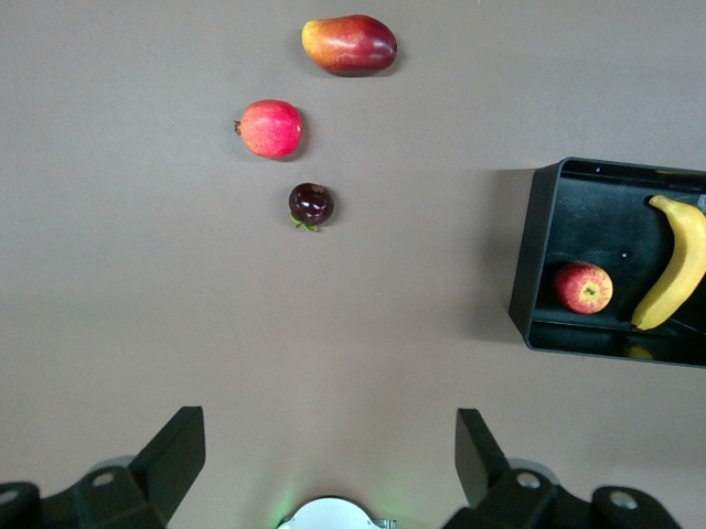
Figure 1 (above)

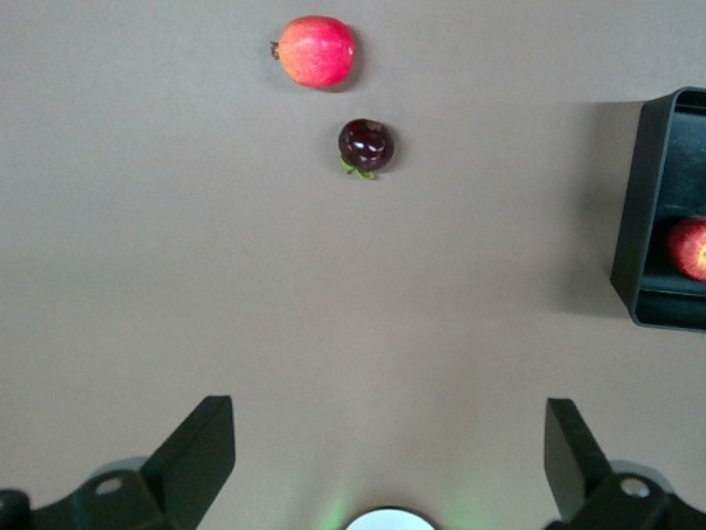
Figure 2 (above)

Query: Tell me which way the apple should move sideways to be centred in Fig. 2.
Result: left
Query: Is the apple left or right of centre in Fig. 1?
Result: right
